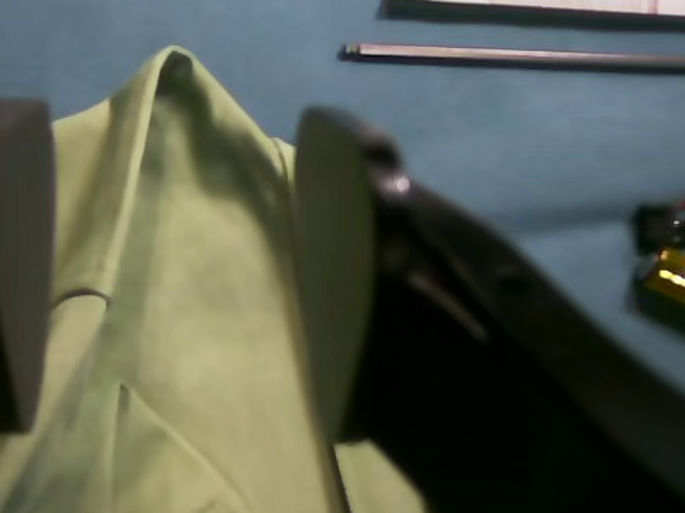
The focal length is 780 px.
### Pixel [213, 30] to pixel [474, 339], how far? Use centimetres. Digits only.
18.4

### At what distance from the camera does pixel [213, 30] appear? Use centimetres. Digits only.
23.7

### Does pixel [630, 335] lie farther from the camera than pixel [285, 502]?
yes

